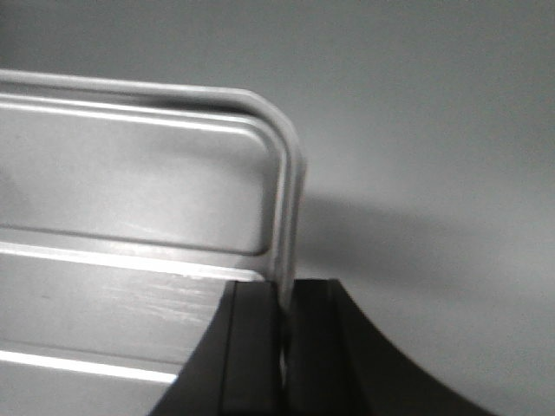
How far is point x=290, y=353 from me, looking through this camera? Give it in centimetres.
8.6 cm.
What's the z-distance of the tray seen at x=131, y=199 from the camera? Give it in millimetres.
137 mm.
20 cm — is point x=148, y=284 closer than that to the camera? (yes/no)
Yes.
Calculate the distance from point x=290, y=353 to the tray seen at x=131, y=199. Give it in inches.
3.0 in.
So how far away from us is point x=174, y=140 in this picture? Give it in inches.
5.1 in.
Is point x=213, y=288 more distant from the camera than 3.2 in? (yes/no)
Yes.
